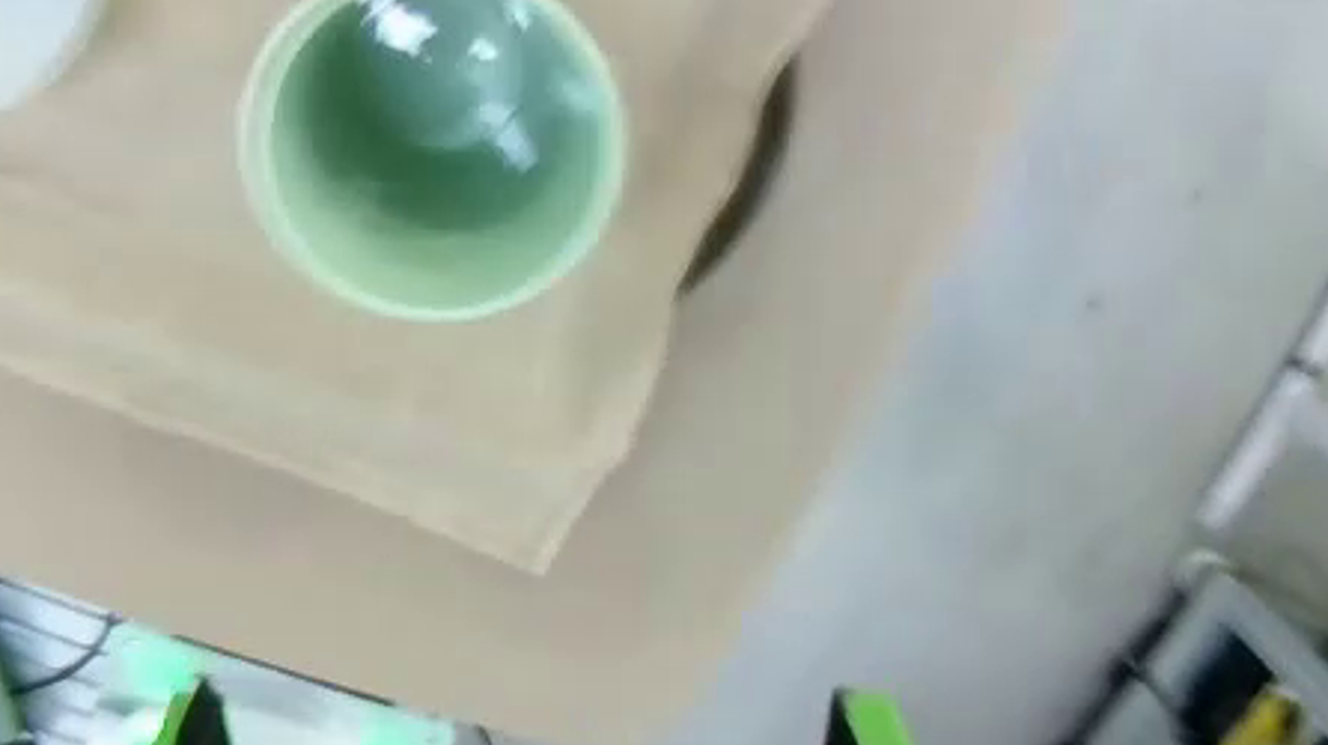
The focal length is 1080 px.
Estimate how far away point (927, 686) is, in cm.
170.7
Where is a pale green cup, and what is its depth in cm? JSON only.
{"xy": [433, 138], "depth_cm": 40.3}
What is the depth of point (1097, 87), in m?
1.28
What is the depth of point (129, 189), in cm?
39.8
